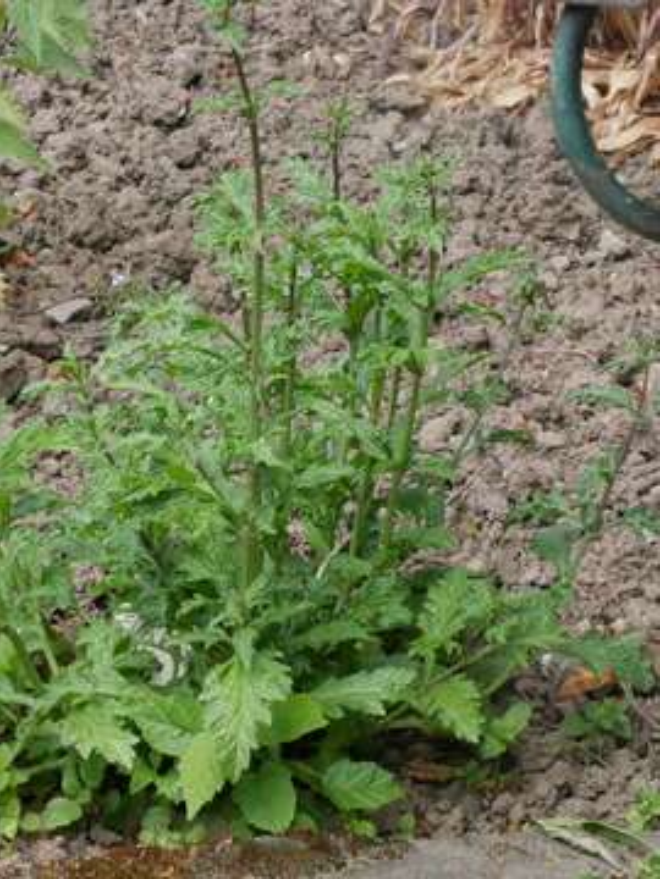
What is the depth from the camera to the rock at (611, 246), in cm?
494.1
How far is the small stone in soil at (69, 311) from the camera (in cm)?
505.9
